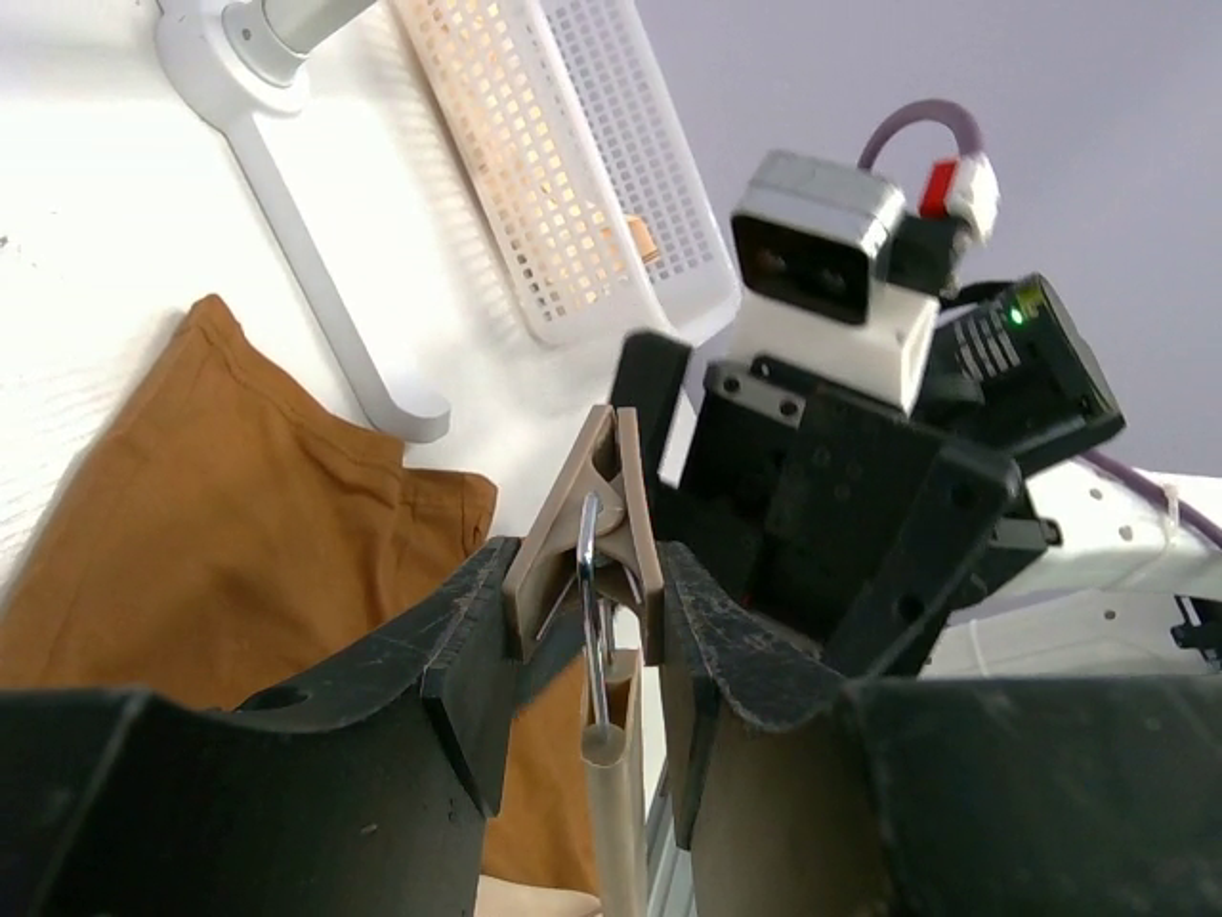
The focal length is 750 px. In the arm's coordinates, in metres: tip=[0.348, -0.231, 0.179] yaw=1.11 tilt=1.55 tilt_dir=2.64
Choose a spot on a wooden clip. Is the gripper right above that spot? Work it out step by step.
Wooden clip: at (604, 459)
Spot straight below the gripper: (111, 701)
Gap right in the picture ≈ -0.005 m (as if seen from straight overhead; perspective puts the point's pixel right of the landing spot)
Gap up in the picture ≈ 0.017 m
Picture right, in the arm's axes = (cos(yaw), sin(yaw)) = (cos(1.11), sin(1.11)) = (0.445, 0.896)
Picture up, in the arm's axes = (-sin(yaw), cos(yaw)) = (-0.896, 0.445)
Move = gap right * picture right + gap up * picture up = -0.005 * (0.445, 0.896) + 0.017 * (-0.896, 0.445) = (-0.017, 0.003) m
New position = tip + move = (0.348, -0.231) + (-0.017, 0.003) = (0.331, -0.228) m
Distance to move = sqrt((-0.017)^2 + 0.003^2) = 0.017 m
Lined up (within 0.02 m)? 0.017 < 0.02, so yes
